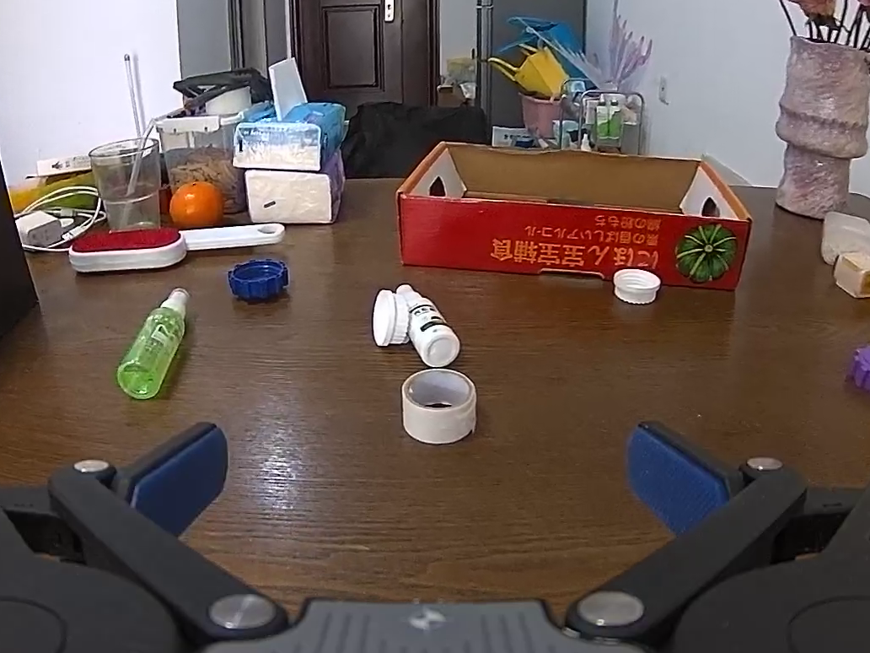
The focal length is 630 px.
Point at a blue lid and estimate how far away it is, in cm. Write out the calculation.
Position in the image: (258, 280)
Opposite edges: (228, 281), (288, 281)
Size in pixels = 288 - 228 = 60 px
Actual size ≈ 5.4 cm
Depth = focal length × actual size / size in pixels = 630 × 5.4 / 60 = 56.7 cm
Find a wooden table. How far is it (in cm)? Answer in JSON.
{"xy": [602, 428], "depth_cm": 38.2}
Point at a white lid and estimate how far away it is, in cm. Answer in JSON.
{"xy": [637, 287], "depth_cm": 53.3}
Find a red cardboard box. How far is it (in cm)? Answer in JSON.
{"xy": [568, 250], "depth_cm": 57.1}
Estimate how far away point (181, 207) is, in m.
0.681
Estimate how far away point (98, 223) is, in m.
0.736
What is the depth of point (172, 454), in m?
0.111
